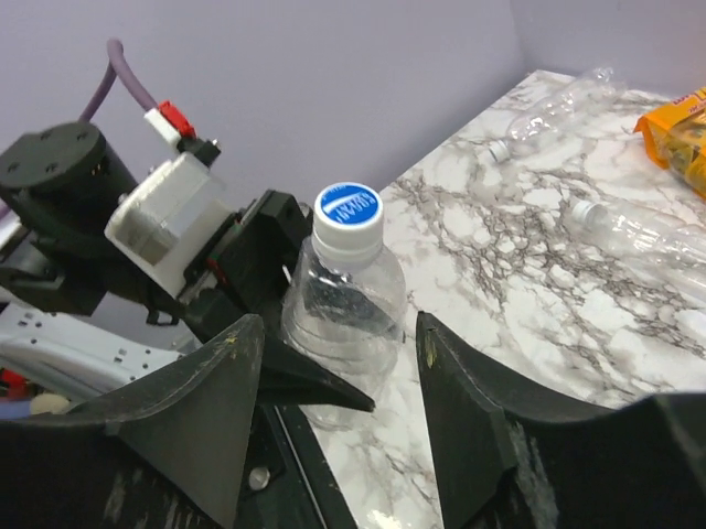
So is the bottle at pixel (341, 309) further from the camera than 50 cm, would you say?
No.
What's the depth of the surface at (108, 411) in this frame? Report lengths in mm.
70 mm.
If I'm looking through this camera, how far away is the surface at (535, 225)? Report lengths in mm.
599 mm.
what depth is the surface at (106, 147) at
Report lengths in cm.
23.8 cm.
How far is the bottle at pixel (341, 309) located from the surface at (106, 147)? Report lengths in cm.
16.0 cm.
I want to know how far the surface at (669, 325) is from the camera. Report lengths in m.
0.440 m.
